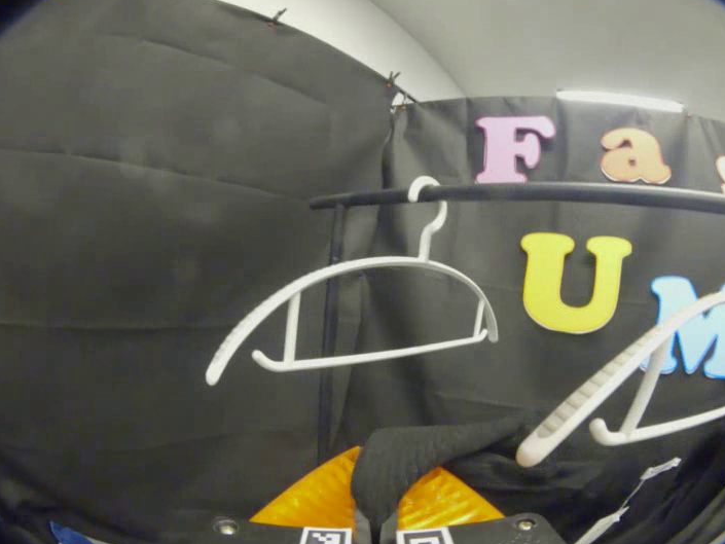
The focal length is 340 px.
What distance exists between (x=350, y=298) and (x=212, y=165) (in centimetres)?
67.1

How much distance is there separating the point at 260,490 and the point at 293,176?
118.1 cm

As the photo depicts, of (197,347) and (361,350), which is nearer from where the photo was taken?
(197,347)

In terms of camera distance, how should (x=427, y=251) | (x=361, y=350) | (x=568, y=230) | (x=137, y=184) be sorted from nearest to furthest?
(x=427, y=251)
(x=137, y=184)
(x=568, y=230)
(x=361, y=350)

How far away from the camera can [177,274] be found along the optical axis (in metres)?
0.674

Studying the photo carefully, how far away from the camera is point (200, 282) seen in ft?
2.358

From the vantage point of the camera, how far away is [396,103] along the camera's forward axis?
1438 mm

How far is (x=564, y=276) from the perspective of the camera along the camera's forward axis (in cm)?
80.4

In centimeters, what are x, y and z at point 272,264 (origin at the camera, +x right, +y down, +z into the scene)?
(-24.8, -2.3, 87.5)

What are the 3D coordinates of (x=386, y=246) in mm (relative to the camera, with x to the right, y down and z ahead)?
(87, -108, 1208)

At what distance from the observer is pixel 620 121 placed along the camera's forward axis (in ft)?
2.612

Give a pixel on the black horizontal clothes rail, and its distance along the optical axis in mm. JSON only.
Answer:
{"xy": [602, 195], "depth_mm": 215}

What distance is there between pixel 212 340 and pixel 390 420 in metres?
0.630

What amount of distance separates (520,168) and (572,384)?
836 millimetres

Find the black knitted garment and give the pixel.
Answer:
(427,457)

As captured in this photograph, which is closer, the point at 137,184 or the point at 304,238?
the point at 137,184

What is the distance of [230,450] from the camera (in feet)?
2.578

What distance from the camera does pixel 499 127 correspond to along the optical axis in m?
1.100

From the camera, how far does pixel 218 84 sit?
0.755 meters

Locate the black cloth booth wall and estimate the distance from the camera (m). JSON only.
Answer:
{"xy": [129, 246], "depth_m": 0.581}
